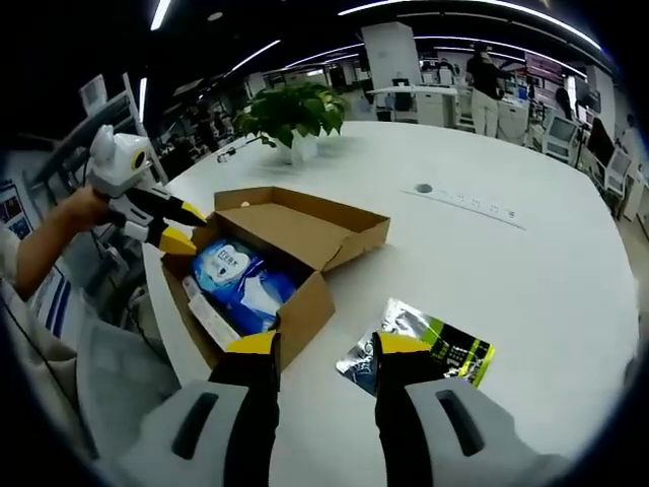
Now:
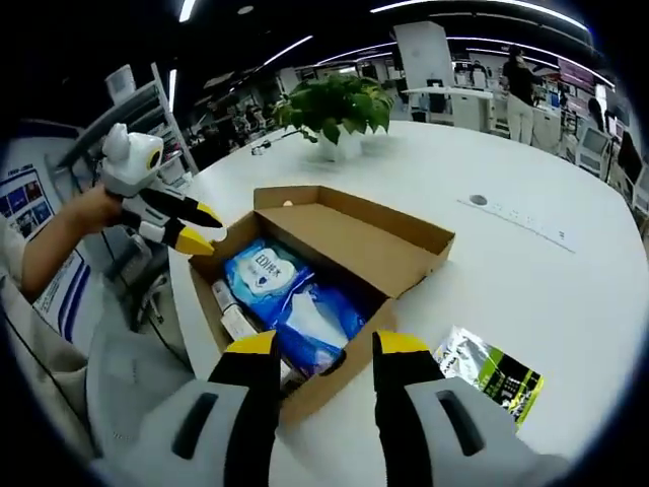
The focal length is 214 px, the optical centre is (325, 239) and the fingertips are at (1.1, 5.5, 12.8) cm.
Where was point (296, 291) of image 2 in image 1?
[248, 275]
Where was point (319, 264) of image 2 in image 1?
[270, 253]
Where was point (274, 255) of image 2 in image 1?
[233, 249]
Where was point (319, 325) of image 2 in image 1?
[265, 300]
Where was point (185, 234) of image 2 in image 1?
[167, 234]
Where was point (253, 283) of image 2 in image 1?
[215, 275]
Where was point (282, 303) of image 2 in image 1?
[237, 287]
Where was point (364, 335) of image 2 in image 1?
[295, 302]
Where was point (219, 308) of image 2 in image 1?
[188, 298]
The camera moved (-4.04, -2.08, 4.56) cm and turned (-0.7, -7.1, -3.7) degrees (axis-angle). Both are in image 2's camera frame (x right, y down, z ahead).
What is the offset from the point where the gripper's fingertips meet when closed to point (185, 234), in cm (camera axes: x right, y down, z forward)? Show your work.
In image 1: (167, 234)
Lens distortion: too large to triangulate
Estimated depth ≈ 21.2 cm
Right of the camera ≈ -16.5 cm
Down from the camera ≈ -0.6 cm
From the fingertips = (right, down, depth) - fingertips = (-16.5, -0.6, 21.2) - (1.1, 5.5, 12.8) = (-17.6, -6.1, 8.4) cm
Would closing now pinch that exact spot? no
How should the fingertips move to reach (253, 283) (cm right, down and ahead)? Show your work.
In image 1: (215, 275)
Lens distortion: small
Corrected for the turn = (215, 275) rotated by (0.7, 7.1, 3.7) degrees = (245, 265)
Disparity in y = 265 - 283 = -18 px
Pixels from centre = 265 - 239 = 26 px
Depth = (focal length × move down - pixels from centre × move ahead) / disparity = (214 × (-2.08) - 26 × 4.56) / (-18) = (-445.12 - 118.56) / (-18) = -563.68 / (-18) = 31.3 cm
Right of the camera ≈ -11.2 cm
Down from the camera ≈ 6.8 cm
From the fingertips = (right, down, depth) - fingertips = (-11.2, 6.8, 31.3) - (1.1, 5.5, 12.8) = (-12.3, 1.3, 18.5) cm
Would closing now pinch that exact spot? no
